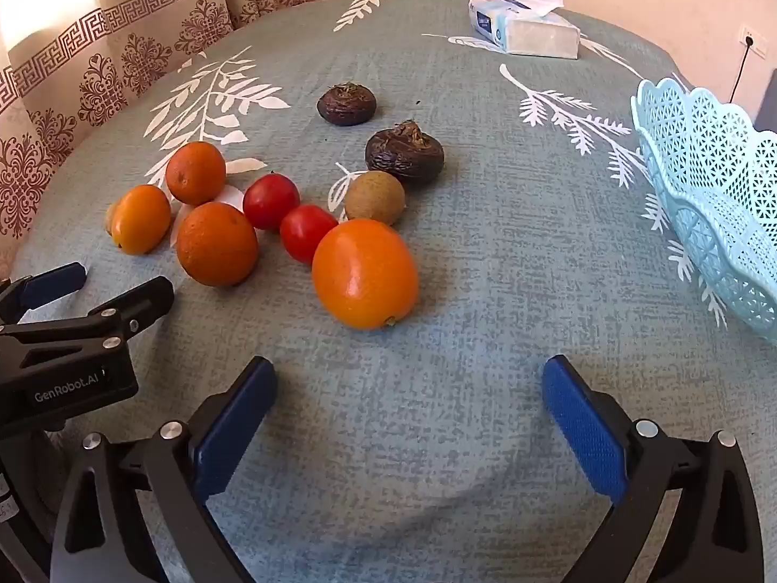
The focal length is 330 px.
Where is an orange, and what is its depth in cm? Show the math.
Position in the image: (362, 268)
Edges: (339, 224), (388, 324)
Span in pixels = √((388 - 339)² + (324 - 224)²) = 111 px
Real span ≈ 3.8 cm
Depth = focal length × real span / span in pixels = 330 × 3.8 / 111 = 11.3 cm
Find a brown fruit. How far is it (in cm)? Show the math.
Position in the image: (375, 196)
Edges: (347, 191), (404, 201)
Span in pixels = √((404 - 347)² + (201 - 191)²) = 58 px
Real span ≈ 2.5 cm
Depth = focal length × real span / span in pixels = 330 × 2.5 / 58 = 14.2 cm
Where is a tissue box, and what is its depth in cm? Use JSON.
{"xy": [505, 22], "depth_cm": 24.8}
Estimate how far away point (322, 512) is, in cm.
8.0
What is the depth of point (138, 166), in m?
0.21
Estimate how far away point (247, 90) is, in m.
0.26
